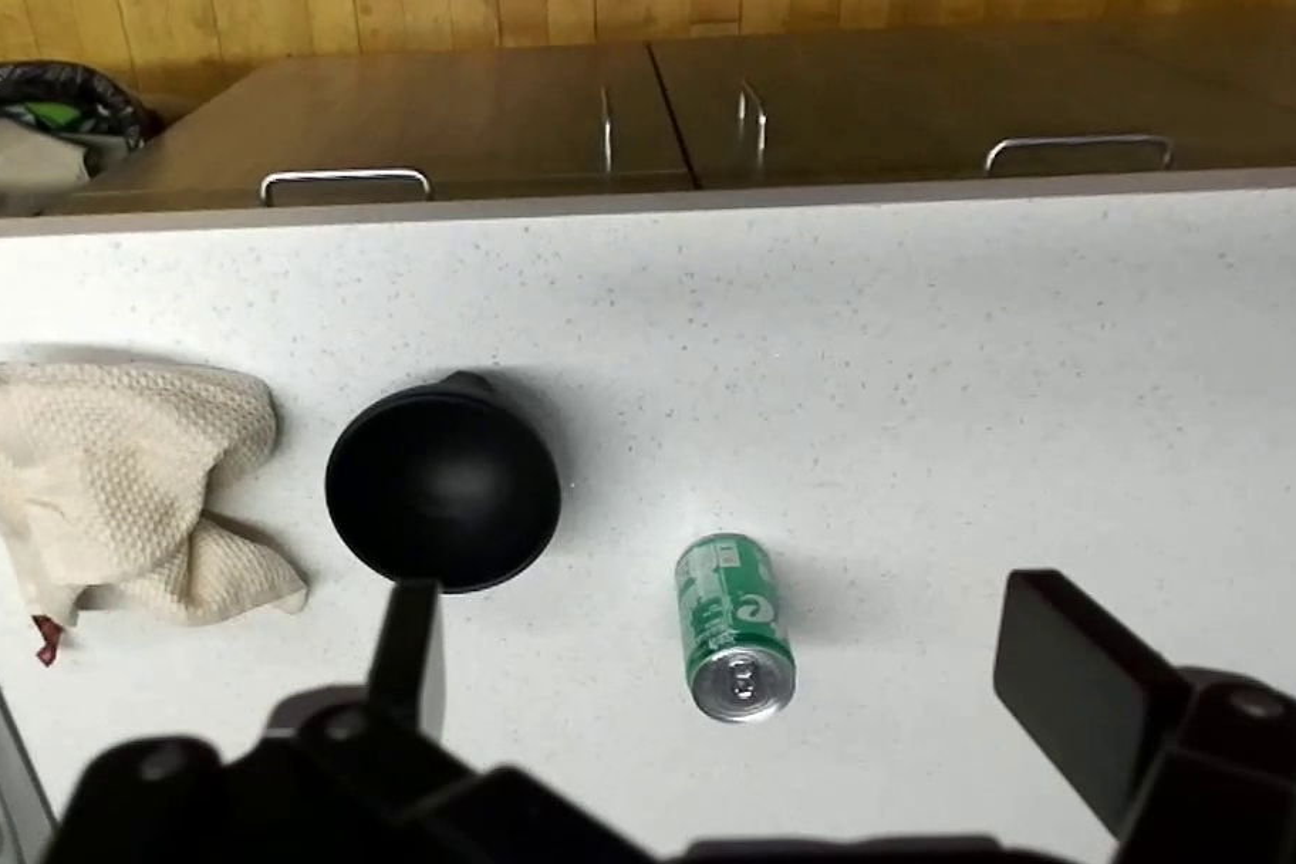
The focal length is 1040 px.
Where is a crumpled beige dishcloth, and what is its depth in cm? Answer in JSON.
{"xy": [118, 483], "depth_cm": 54.0}
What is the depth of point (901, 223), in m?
0.512
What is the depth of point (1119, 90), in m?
0.770
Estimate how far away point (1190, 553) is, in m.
0.603
